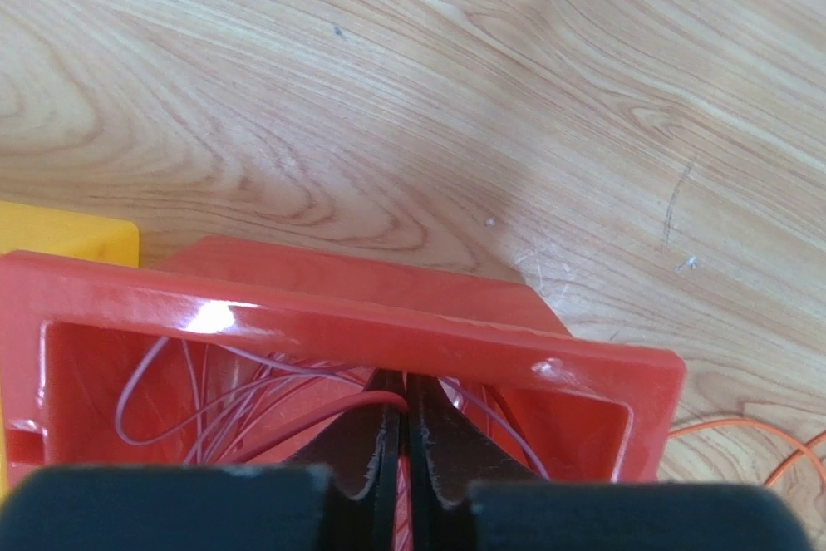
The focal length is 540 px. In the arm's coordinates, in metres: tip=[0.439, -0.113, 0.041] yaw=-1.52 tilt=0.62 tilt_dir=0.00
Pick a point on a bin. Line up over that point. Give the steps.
Bin: pixel (307, 312)
Spot straight below the gripper: (402, 340)
Offset right in the image ≈ -0.020 m
Offset up in the image ≈ 0.030 m
Image right, in the arm's axes = (cos(yaw), sin(yaw)) = (cos(-1.52), sin(-1.52)) = (0.051, -0.999)
Image up, in the arm's axes = (-sin(yaw), cos(yaw)) = (0.999, 0.051)
Move = offset right × image right + offset up × image up = -0.020 × (0.051, -0.999) + 0.030 × (0.999, 0.051) = (0.029, 0.022) m
New position = tip + move = (0.439, -0.113) + (0.029, 0.022) = (0.468, -0.091) m
Length of the move = √(0.029² + 0.022²) = 0.036 m
Lined up before the move (within 0.02 m)? 0.036 ≥ 0.02, so no
